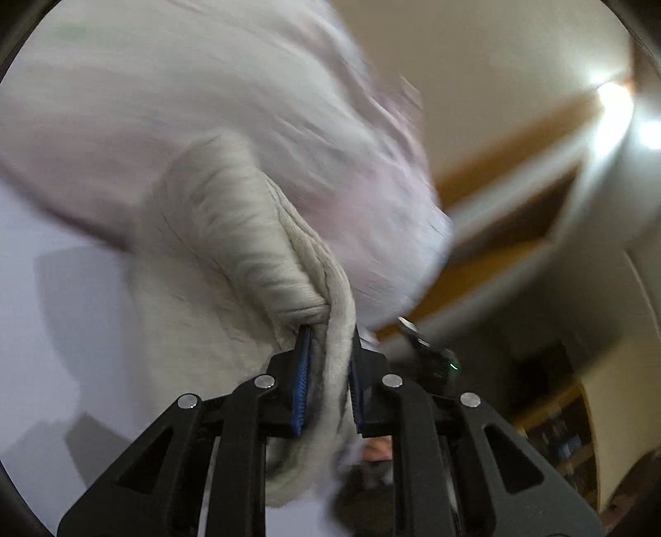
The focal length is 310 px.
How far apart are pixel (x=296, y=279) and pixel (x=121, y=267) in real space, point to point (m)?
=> 0.194
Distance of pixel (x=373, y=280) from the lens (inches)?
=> 19.9
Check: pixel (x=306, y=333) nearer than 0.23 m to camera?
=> yep
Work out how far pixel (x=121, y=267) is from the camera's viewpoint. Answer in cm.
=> 19.1
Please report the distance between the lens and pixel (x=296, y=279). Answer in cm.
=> 10.3
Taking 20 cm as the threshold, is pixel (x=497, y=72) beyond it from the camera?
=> yep
